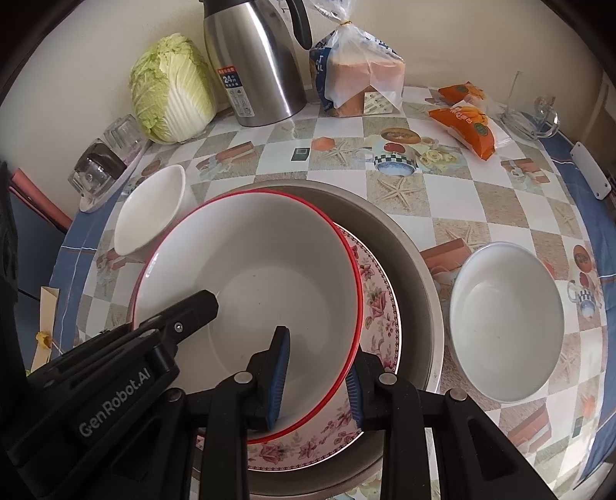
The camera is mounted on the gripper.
Q1. How distant is the spot at pixel x=287, y=257 from the spot at pixel x=412, y=305, in inches?
A1. ~3.1 in

Q2. Which sits further from the lens, the spot at pixel x=412, y=305 or the spot at pixel x=281, y=352?
A2. the spot at pixel x=412, y=305

Q3. In terms of distance to the camera, which is greater: the spot at pixel x=187, y=240 or the spot at pixel x=287, y=257?
A3. the spot at pixel x=287, y=257

Q4. Judging from the image, how far is the spot at pixel x=187, y=240 from the spot at pixel x=281, y=352, in inches?
A4. ~3.2 in

Q5. Tell me how far it is between the spot at pixel x=285, y=252 and the spot at pixel x=198, y=218. Give it in inches.
A5. ~2.1 in

